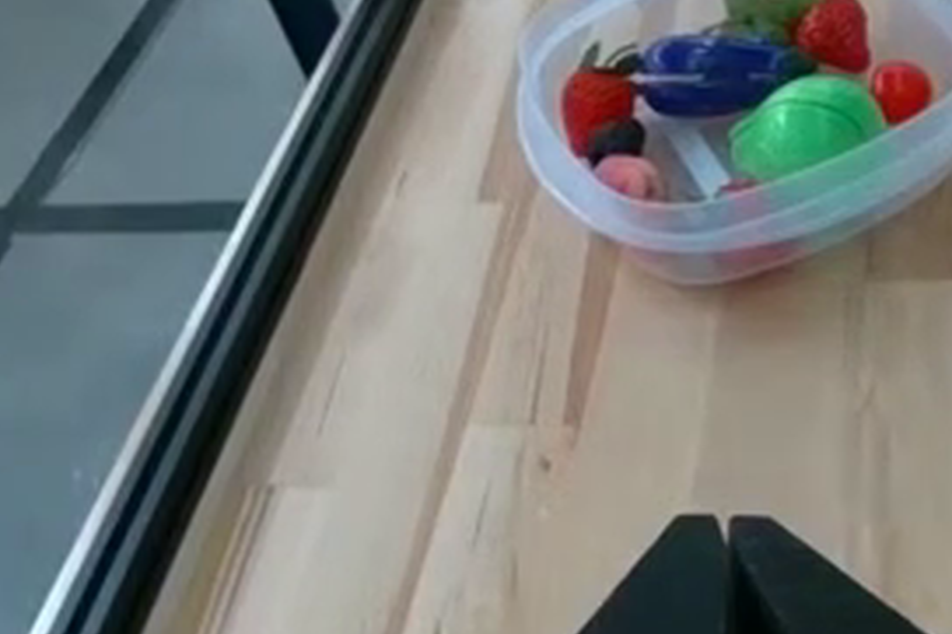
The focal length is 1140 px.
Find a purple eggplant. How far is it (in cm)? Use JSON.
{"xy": [712, 75], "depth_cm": 46.7}
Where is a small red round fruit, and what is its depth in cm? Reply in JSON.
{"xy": [897, 82], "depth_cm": 44.4}
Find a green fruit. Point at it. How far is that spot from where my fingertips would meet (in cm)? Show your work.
Where the fingertips would meet: at (743, 579), depth ≈ 11.0 cm
Green fruit: at (820, 117), depth ≈ 41.4 cm
Forward = object depth − fingertip depth = 41.4 − 11.0 = 30.4 cm
Right of the fingertips ≈ 5.6 cm
Down from the fingertips ≈ -11.5 cm
Distance = √(forward² + right² + down²) = √(30.4² + 5.6² + (-11.5)²) = 33.0 cm
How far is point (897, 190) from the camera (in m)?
0.41
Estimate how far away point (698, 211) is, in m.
0.40
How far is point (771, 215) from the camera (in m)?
0.41
